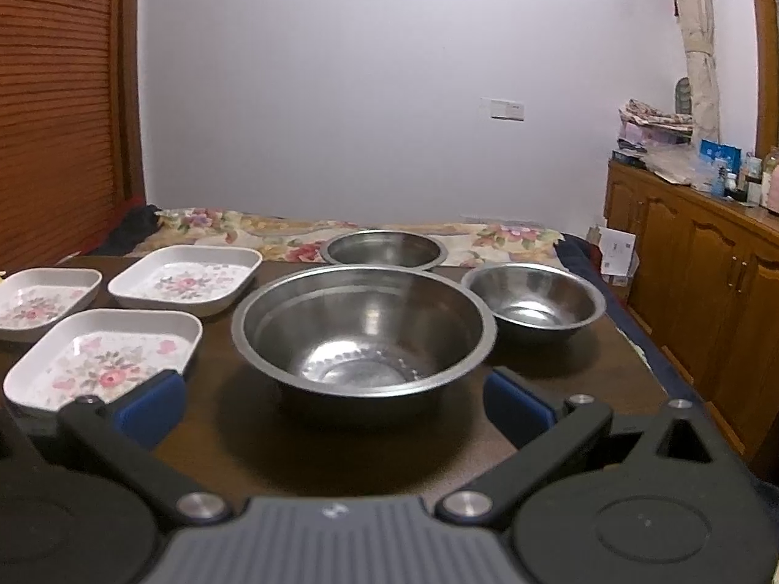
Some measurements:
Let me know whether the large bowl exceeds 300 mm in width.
no

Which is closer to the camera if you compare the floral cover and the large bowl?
large bowl

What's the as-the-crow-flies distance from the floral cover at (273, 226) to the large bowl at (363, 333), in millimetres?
1204

